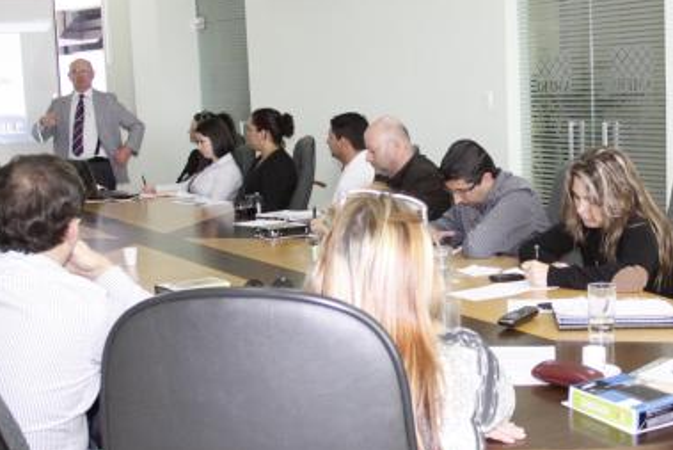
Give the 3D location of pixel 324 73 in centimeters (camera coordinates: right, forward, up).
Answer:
(-9, 819, 119)

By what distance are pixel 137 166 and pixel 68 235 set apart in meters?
7.99

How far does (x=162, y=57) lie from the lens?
960 cm

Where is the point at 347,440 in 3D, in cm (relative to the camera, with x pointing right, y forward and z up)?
(1, 123, -26)

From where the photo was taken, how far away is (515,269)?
3.26 meters

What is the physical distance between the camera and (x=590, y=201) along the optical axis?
3136 millimetres

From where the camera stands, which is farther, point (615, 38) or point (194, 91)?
point (194, 91)

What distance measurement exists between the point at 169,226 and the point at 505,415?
3449 mm

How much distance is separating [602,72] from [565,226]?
2.77 meters

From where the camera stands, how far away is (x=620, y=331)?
239cm

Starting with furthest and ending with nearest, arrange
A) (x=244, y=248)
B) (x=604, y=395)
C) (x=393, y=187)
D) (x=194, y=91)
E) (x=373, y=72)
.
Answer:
(x=194, y=91), (x=373, y=72), (x=393, y=187), (x=244, y=248), (x=604, y=395)

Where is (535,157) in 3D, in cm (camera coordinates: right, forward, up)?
(129, 663, 44)

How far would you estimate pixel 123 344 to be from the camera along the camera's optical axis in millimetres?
1283

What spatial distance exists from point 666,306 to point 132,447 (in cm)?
163

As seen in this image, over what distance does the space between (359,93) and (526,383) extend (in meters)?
5.99

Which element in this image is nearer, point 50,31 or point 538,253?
point 538,253

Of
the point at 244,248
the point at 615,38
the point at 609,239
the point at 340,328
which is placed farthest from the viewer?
the point at 615,38

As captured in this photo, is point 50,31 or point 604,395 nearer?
point 604,395

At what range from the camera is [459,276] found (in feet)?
10.5

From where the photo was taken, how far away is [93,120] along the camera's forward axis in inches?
340

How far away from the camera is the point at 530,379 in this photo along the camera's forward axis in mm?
2050

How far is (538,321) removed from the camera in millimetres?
2562

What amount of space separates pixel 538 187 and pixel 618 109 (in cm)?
90
